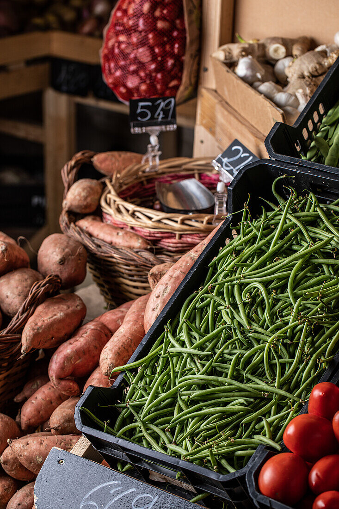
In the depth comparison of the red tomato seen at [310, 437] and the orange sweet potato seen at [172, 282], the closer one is the red tomato.
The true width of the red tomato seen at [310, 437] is 0.074 meters.
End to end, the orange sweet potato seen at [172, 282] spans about 0.239 meters.
